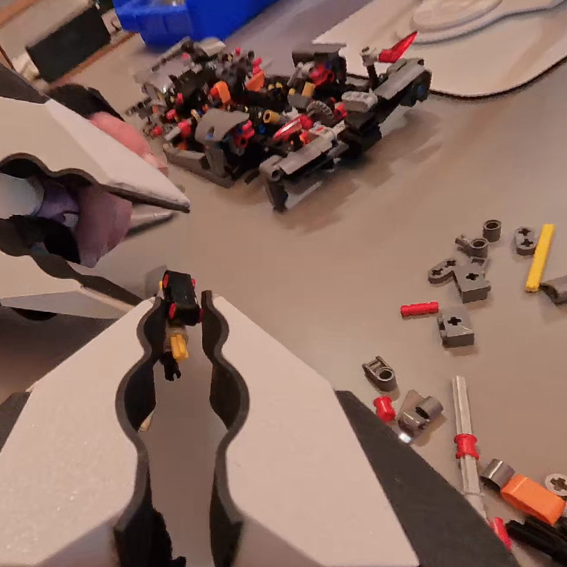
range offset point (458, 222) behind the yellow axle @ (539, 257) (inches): 1.5
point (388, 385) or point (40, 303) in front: point (40, 303)
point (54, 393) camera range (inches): 3.3
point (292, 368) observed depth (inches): 4.0
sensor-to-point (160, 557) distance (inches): 6.8
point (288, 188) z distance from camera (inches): 13.4
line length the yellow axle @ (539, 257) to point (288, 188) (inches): 6.2
